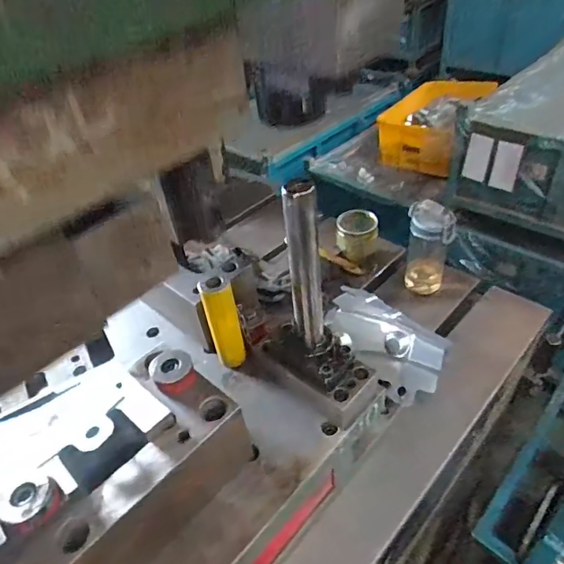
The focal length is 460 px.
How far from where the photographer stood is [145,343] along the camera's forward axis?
687mm

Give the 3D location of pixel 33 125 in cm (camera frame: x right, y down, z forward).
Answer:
(-9.9, -6.2, 18.4)

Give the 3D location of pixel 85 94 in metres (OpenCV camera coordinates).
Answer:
(-0.082, -0.078, 0.193)

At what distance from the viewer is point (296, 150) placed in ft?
8.004

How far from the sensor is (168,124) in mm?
229

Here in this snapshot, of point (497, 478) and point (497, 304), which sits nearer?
point (497, 304)

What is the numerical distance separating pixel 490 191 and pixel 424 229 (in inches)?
37.74

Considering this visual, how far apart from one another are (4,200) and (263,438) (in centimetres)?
44.8

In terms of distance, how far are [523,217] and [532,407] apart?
0.676m

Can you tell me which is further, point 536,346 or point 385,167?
point 385,167

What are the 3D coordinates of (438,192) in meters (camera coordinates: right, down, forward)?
(0.663, -0.379, 1.959)

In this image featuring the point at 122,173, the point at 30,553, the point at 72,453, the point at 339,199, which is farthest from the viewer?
the point at 339,199

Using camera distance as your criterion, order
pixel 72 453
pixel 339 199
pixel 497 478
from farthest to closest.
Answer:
pixel 339 199 > pixel 497 478 > pixel 72 453

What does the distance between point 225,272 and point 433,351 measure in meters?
0.312

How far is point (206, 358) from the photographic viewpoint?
66.4 cm

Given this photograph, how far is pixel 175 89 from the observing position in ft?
0.732

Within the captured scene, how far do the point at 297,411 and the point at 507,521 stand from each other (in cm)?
134.3

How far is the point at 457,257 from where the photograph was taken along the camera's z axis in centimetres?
187.1

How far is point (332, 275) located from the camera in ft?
3.111

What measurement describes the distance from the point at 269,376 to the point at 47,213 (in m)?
0.451

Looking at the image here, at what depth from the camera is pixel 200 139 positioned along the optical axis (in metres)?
0.244

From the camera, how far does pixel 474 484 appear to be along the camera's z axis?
4.598 feet
